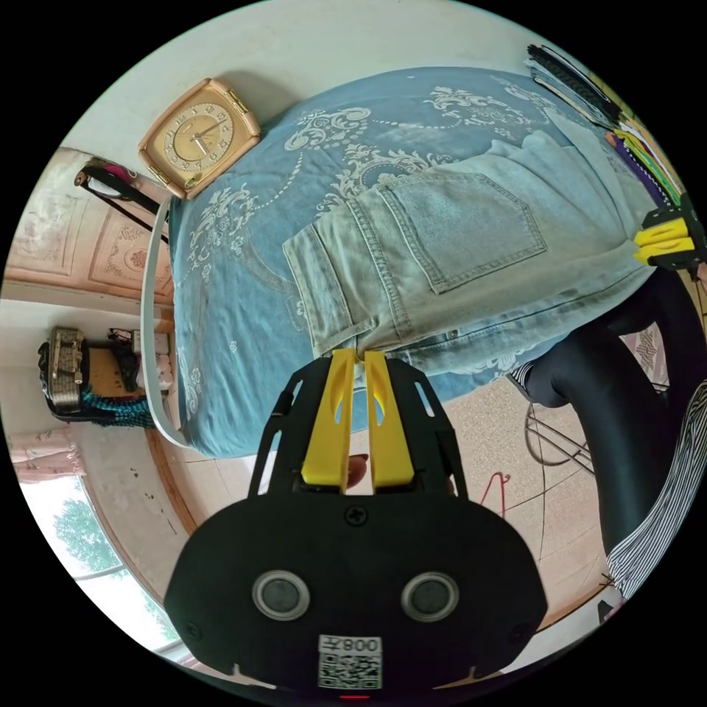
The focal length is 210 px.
Prompt: Looking at this photo, what's the depth of pixel (306, 352)?
a) 38.5 centimeters
b) 62.3 centimeters
Response: a)

Prompt: quick check: pixel (231, 487) or pixel (454, 373) closer to cam?
a) pixel (231, 487)
b) pixel (454, 373)
Response: b)

Prompt: Of pixel (231, 420) and pixel (496, 361), which is a longer way from the camera?
a) pixel (231, 420)
b) pixel (496, 361)
Response: a)

